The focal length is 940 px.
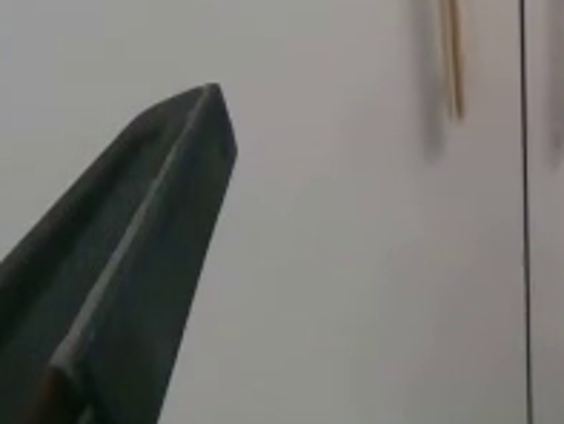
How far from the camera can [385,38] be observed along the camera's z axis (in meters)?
0.560

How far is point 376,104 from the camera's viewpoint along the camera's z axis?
591 millimetres

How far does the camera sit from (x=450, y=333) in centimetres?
70.1

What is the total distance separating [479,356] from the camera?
709 mm

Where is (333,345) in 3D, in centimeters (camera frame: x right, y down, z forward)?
(4.3, 10.1, 73.3)

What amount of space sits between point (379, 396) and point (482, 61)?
318 millimetres

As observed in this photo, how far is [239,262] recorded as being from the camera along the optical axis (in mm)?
700

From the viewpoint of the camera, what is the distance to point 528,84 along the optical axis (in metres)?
0.554

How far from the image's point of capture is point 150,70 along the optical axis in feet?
2.021

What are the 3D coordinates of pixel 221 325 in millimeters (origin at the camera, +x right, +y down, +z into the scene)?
(-40, 84, 745)

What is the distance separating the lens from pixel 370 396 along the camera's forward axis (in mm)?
762

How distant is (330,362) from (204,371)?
10.2 cm

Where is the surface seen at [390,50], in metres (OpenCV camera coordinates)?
(0.066, -0.098, 0.564)

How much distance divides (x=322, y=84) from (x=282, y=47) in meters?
0.034

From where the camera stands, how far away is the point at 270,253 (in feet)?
2.264
